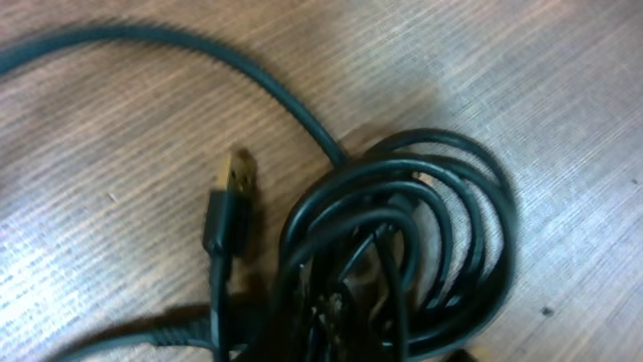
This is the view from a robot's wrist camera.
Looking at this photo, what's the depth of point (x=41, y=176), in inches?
About 3.9 inches
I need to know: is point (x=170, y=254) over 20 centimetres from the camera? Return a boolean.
False
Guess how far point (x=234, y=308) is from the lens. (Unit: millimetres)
About 115 millimetres
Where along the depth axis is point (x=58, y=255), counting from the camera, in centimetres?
About 10.0 centimetres
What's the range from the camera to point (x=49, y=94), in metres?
About 0.099 metres
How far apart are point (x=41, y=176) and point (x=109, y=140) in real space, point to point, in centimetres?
About 2.2 centimetres
